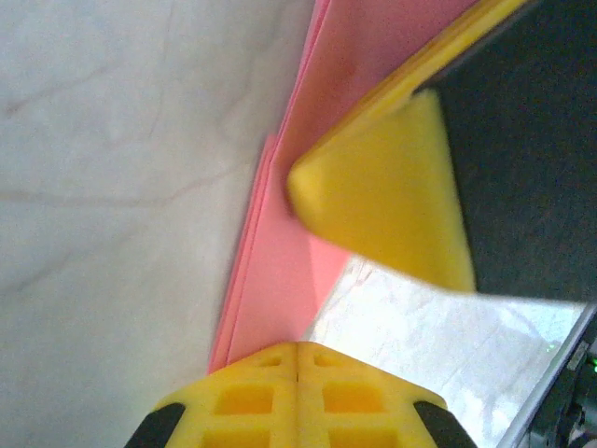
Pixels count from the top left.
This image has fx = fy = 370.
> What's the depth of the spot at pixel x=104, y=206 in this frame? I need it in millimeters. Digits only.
60
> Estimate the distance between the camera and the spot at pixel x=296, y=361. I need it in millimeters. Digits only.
79
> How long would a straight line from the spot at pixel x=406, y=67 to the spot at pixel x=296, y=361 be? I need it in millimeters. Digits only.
69
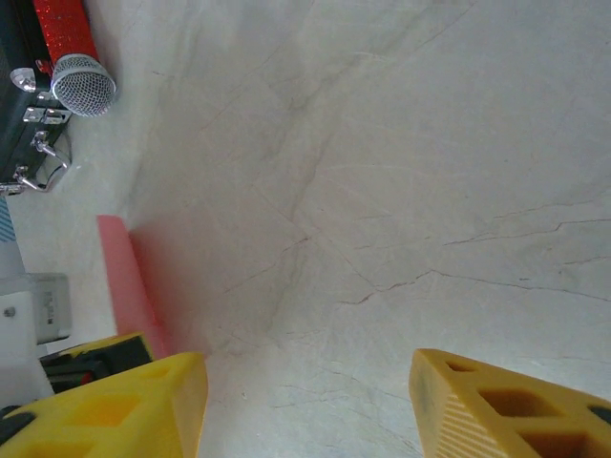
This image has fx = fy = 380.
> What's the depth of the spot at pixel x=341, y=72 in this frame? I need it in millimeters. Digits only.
210
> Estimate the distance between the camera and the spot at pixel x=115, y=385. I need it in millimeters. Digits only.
74
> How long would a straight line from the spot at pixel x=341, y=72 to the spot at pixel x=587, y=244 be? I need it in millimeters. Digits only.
146
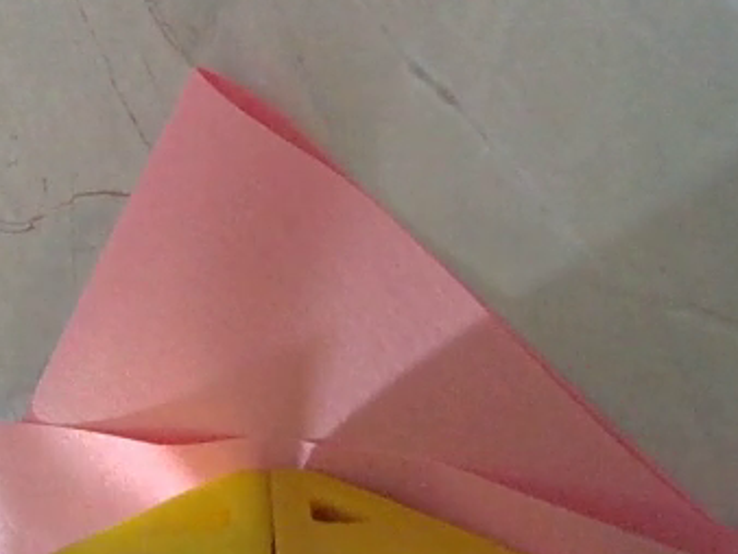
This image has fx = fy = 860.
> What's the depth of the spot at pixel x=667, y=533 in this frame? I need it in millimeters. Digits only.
71
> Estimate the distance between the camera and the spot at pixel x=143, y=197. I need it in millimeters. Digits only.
88
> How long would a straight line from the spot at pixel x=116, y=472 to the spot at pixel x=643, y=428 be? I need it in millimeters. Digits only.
66
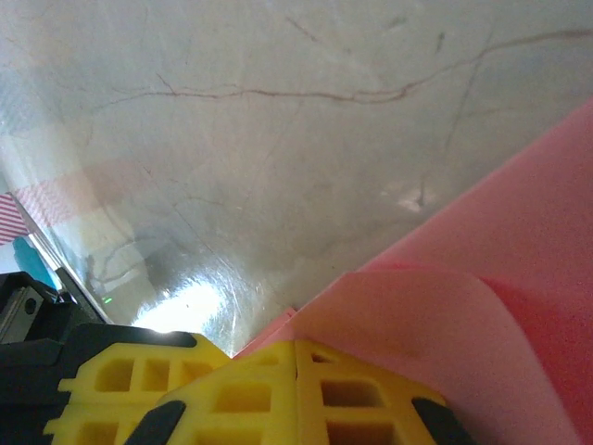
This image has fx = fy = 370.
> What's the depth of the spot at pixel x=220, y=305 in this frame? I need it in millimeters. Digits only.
123
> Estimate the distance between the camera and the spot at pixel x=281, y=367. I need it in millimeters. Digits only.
75
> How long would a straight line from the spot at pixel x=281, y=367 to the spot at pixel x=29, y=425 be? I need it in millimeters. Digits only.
76
